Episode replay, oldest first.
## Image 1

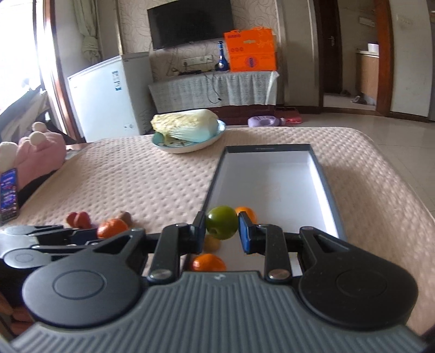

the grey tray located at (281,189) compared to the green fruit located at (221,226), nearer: the green fruit
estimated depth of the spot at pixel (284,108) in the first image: 2.02 m
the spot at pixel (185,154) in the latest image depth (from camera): 0.49 m
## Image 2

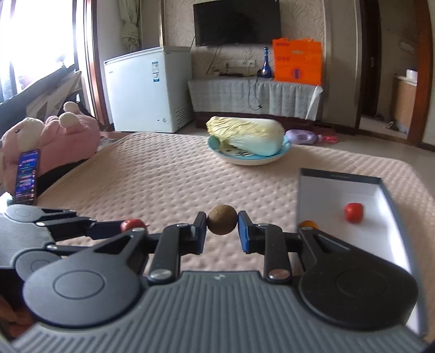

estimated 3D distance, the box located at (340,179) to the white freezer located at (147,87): 1.87 m
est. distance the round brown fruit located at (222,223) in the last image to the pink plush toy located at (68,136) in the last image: 0.53 m
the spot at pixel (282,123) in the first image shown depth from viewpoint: 1.76 m
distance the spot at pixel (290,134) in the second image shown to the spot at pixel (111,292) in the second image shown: 1.75 m
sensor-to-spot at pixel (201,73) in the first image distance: 1.94 m
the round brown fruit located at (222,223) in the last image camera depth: 0.13 m
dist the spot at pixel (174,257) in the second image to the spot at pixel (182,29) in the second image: 2.54 m
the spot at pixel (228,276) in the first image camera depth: 0.06 m
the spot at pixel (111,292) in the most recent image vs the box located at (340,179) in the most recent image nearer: the spot at pixel (111,292) in the most recent image
